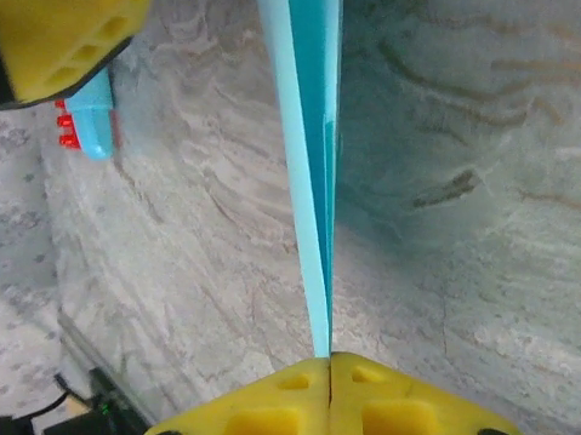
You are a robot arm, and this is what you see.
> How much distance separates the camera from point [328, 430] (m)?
0.065 m
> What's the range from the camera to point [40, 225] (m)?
0.691 m
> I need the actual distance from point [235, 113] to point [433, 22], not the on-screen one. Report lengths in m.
0.113 m
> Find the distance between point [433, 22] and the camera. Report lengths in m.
0.124 m
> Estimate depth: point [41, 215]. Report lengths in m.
0.690 m
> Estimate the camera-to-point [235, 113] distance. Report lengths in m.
0.217 m
